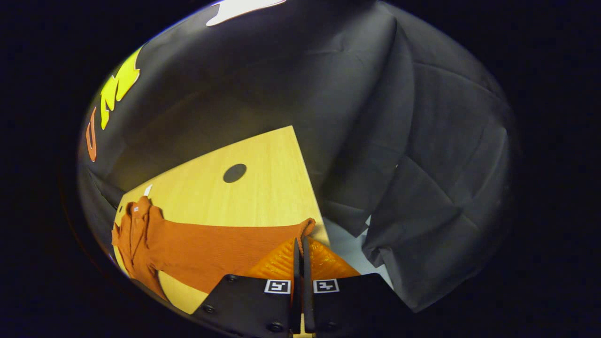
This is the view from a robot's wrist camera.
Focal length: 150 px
How much more remote from the camera is pixel (211, 144) than pixel (205, 87)? Tell me briefly.
The range offset of pixel (211, 144) beyond pixel (205, 87) is 0.128 metres.
What's the camera's distance to pixel (331, 102)? Tell me briefly.
Pixel (331, 102) has a depth from the camera of 0.340 metres.
Which is more close to camera, pixel (347, 114) or pixel (275, 165)? Use a full sentence.
Between pixel (347, 114) and pixel (275, 165), the one more in the foreground is pixel (275, 165).
I want to know how far pixel (203, 143) is from the camera. Tell me briefly.
The image puts pixel (203, 143) at a depth of 0.362 metres.
how far is pixel (211, 144) from pixel (275, 165) in real life
Use a full sentence.
In the real scene, pixel (275, 165) and pixel (211, 144) are separated by 0.254 metres, point to point.
How far back from the lens is pixel (422, 170)? Tell me briefly.
Pixel (422, 170) appears at a camera distance of 0.325 metres.
